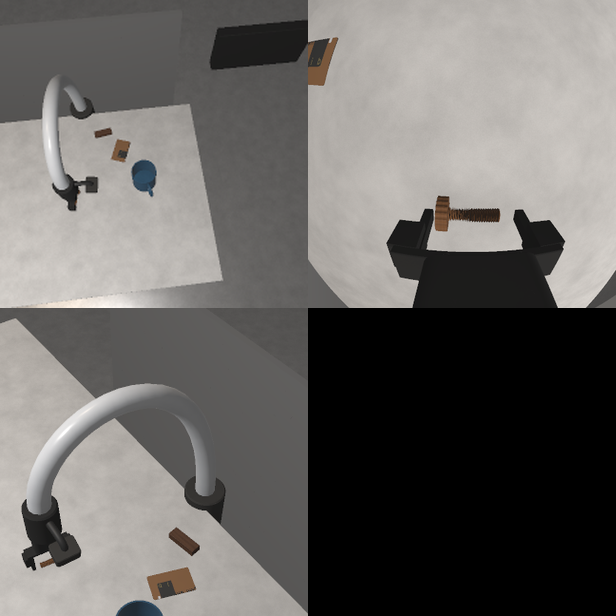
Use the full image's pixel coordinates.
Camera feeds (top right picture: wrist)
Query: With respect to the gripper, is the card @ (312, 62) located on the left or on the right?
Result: left
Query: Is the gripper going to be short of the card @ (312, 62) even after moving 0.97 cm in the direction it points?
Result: yes
